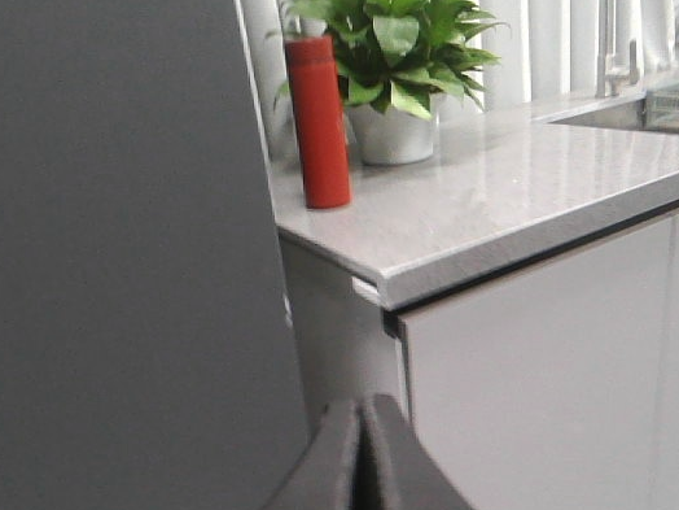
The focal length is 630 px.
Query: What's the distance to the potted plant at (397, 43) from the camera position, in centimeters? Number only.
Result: 100.5
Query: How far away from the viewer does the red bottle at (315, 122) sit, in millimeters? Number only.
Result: 919
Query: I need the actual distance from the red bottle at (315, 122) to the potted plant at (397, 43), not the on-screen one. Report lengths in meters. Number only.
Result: 0.208
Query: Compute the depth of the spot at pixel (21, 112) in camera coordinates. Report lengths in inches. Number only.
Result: 17.1
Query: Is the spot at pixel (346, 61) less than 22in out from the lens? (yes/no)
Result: no
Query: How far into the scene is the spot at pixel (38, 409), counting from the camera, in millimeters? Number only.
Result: 497
